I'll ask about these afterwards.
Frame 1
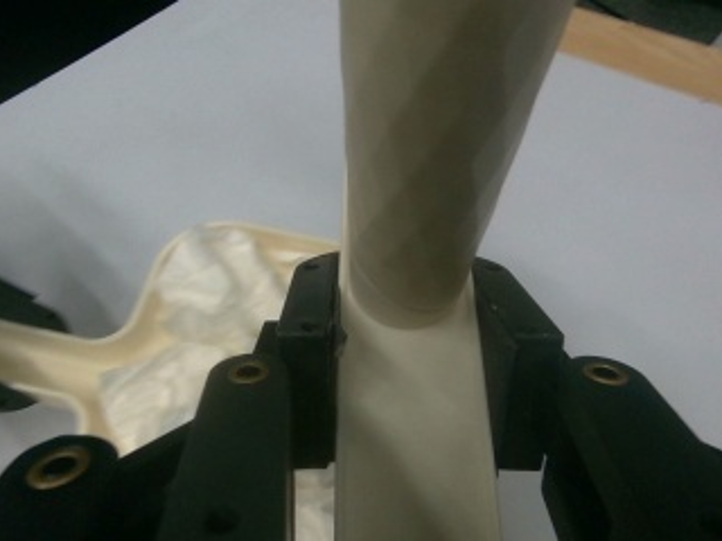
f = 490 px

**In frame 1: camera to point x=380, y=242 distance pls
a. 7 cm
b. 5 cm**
a

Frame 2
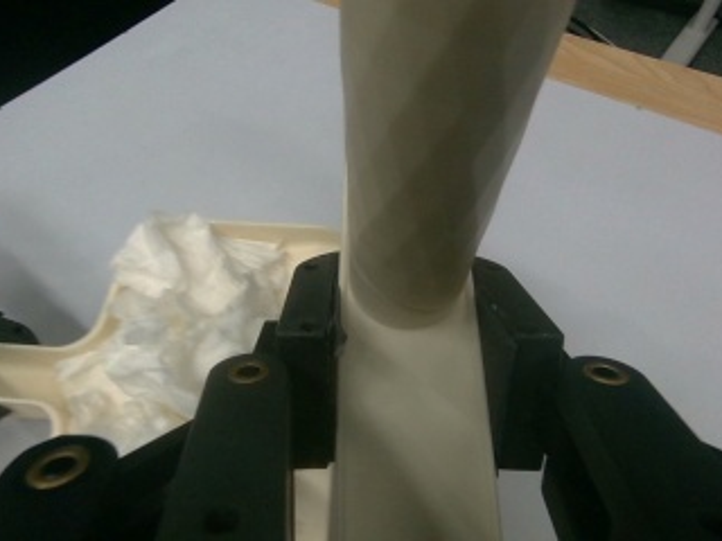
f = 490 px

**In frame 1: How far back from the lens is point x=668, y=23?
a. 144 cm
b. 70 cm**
a

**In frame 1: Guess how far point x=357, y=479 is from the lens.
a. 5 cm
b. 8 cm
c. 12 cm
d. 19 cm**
b

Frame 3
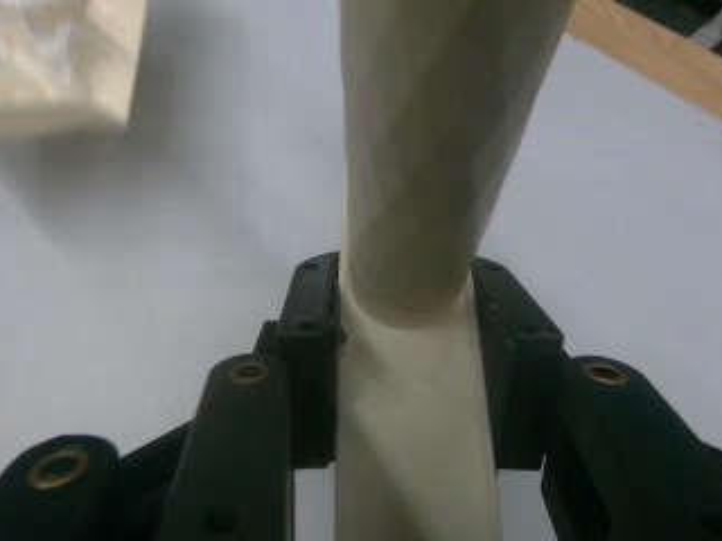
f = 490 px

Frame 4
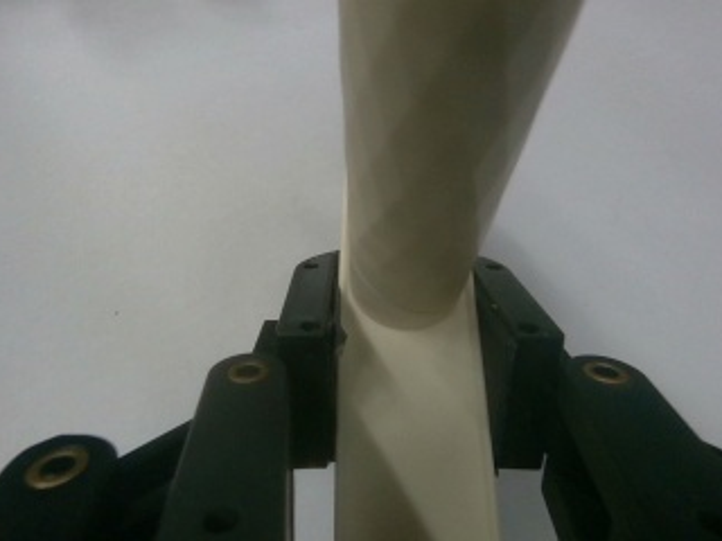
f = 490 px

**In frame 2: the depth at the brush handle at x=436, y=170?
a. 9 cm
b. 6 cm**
b

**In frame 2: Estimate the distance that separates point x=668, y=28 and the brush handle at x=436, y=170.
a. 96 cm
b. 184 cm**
b

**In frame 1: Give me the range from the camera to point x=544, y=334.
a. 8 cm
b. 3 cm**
a

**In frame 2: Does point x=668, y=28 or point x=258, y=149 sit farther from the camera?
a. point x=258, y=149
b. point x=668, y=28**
b

